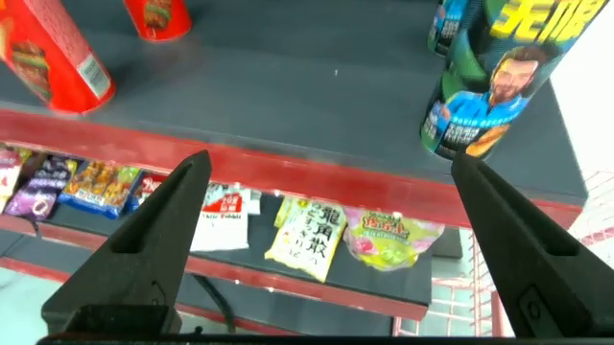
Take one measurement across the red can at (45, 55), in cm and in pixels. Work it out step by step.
True size ≈ 6.1 cm
Edge pixels: (17, 74), (80, 33)
Apparent size = sqrt((80 - 17)^2 + (74 - 33)^2) = 75 px
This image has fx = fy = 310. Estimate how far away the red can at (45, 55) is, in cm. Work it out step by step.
Depth = focal length * true size / apparent size = 310 * 6.1 / 75 = 25.2 cm
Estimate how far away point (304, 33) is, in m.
0.39
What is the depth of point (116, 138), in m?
0.30
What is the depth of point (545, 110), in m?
0.30
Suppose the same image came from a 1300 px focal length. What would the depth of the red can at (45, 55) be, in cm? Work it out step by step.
Depth = focal length * true size / apparent size = 1300 * 6.1 / 75 = 105.7 cm
